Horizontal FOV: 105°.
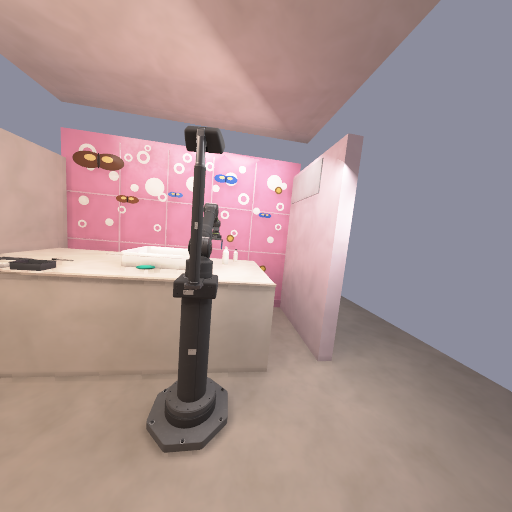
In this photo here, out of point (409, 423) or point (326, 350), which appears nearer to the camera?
point (409, 423)

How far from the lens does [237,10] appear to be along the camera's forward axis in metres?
1.314

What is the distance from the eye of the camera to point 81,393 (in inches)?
49.72

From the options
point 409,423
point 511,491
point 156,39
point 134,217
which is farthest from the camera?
point 134,217

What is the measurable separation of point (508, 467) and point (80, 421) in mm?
2349

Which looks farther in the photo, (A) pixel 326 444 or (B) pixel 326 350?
(B) pixel 326 350

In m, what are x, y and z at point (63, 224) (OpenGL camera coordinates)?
(-2.438, 0.399, -2.471)

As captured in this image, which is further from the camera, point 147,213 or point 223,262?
point 147,213

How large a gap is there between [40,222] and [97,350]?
180.6 centimetres

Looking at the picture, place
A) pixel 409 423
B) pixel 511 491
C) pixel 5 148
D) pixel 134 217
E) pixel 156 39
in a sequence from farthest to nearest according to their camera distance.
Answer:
pixel 134 217, pixel 5 148, pixel 156 39, pixel 409 423, pixel 511 491

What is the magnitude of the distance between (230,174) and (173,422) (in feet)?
8.695

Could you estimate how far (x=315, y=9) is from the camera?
1.268 metres

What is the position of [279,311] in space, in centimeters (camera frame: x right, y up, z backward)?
(35.2, -83.2, -292.6)

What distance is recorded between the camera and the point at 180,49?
5.385 feet

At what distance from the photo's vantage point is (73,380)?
135.8cm

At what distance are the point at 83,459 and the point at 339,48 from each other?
3.009m

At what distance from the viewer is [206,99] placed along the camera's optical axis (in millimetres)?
2245

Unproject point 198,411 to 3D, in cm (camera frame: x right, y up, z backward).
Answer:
(-31.7, -85.8, -107.6)

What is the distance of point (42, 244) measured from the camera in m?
2.207

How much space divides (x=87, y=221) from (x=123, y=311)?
1919 millimetres

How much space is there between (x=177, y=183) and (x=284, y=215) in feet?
5.153

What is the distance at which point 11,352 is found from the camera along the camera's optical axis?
51.84 inches

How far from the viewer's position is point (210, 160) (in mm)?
2686
